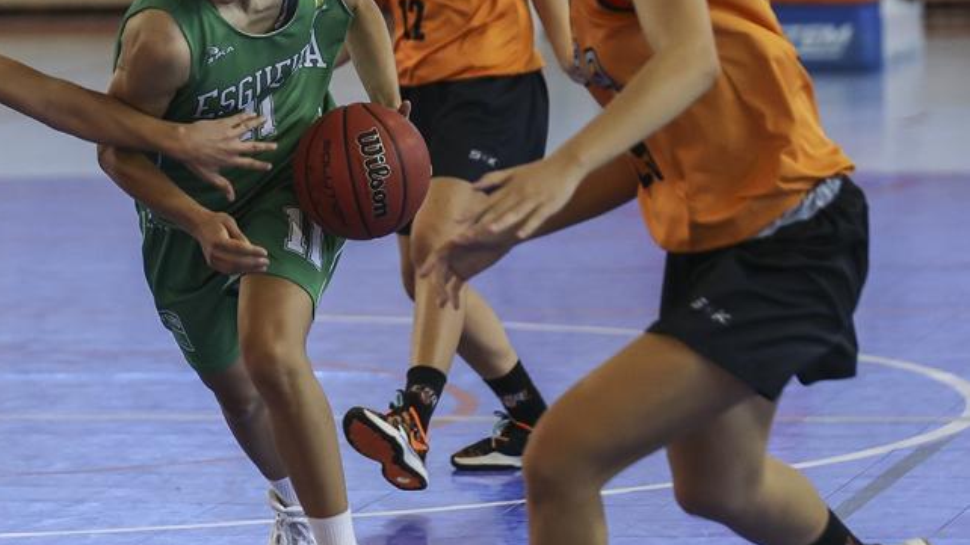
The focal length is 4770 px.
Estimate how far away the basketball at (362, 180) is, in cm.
872.7
